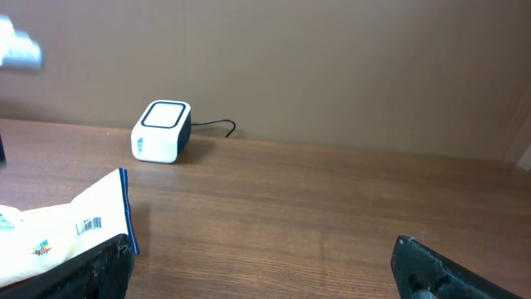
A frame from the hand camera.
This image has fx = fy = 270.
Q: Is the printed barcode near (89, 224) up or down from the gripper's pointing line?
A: down
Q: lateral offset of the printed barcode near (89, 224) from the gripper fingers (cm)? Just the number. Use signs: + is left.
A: 19.8
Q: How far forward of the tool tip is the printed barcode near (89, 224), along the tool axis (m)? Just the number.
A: 0.167
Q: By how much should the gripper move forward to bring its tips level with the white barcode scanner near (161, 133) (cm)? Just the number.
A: 38.7
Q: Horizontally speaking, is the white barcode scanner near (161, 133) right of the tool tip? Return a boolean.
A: false
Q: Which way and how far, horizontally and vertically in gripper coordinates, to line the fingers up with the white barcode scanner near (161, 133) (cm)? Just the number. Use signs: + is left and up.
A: 18.9, -10.8
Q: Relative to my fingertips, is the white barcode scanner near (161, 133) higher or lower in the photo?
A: higher
